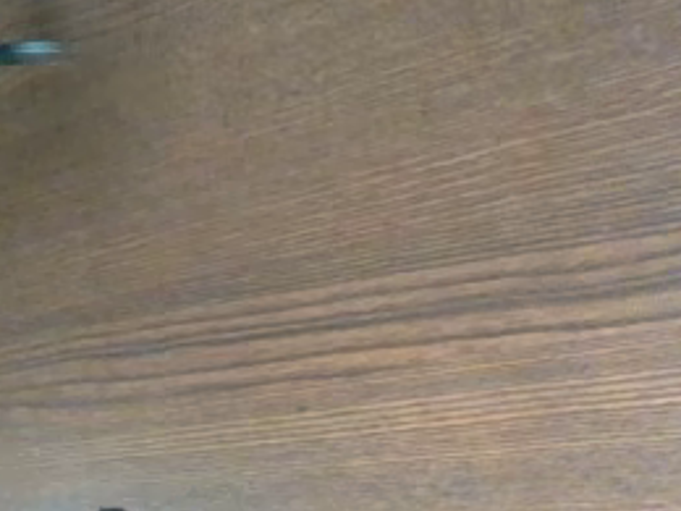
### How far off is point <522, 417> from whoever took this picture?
Roughly 32.4 cm.

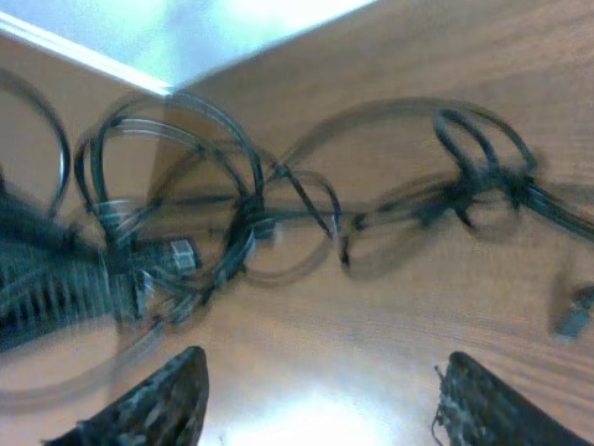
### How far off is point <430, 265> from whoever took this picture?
Roughly 37.9 cm.

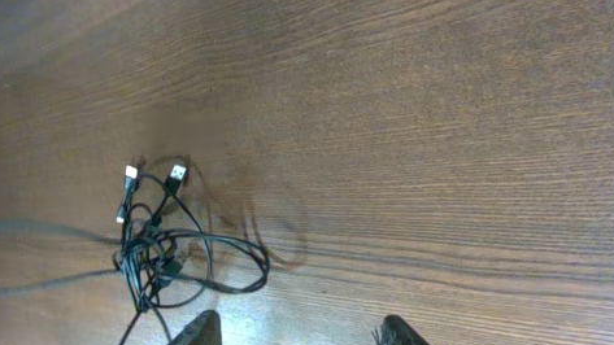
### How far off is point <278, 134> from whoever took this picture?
Roughly 34.4 cm.

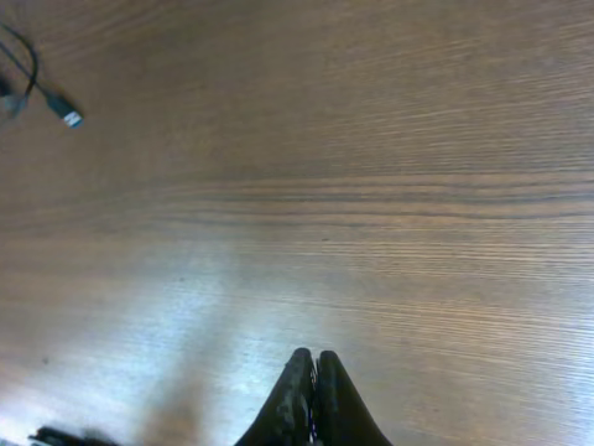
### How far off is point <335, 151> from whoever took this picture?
Roughly 28.5 cm.

